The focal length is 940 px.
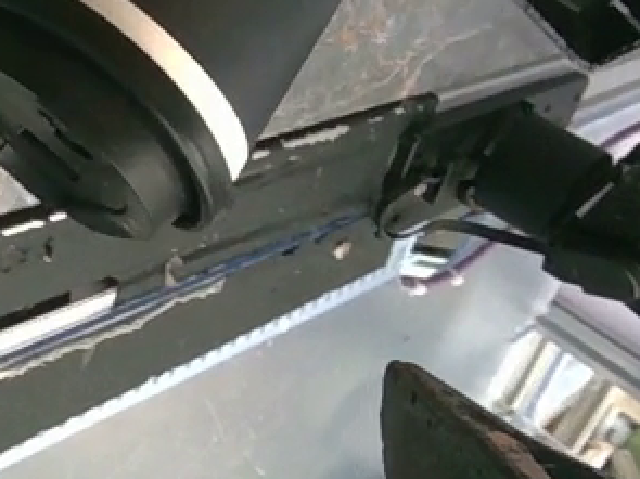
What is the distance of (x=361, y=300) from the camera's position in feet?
1.890

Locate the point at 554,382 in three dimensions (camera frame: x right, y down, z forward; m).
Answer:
(0.259, 0.163, 1.120)

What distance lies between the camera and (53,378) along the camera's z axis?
37.2 cm

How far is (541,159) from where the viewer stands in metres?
0.541

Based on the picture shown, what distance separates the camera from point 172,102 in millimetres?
215

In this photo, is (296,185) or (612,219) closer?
(296,185)

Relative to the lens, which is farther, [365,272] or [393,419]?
[365,272]

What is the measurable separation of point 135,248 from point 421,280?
29.1 centimetres

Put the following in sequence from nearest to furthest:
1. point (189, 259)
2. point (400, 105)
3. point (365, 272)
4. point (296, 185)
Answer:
point (189, 259) → point (296, 185) → point (400, 105) → point (365, 272)

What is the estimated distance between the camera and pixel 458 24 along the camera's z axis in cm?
48.1

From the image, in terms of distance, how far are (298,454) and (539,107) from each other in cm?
27.3

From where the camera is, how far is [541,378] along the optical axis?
1.065 metres

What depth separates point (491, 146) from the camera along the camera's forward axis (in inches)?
21.72

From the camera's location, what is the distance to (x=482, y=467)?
10.3 cm

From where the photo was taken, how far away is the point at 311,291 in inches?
20.17

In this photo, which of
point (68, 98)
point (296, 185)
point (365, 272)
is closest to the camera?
point (68, 98)

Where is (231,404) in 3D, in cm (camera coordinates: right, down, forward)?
(-5.0, 9.1, 51.8)

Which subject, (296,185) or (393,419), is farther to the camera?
(296,185)

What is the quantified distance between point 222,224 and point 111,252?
6.6cm

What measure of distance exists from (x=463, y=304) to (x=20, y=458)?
0.419 metres

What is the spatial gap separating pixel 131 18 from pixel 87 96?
2.0 cm

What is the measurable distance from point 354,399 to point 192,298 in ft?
0.907

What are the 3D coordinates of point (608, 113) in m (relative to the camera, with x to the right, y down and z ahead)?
(0.210, -0.093, 0.744)
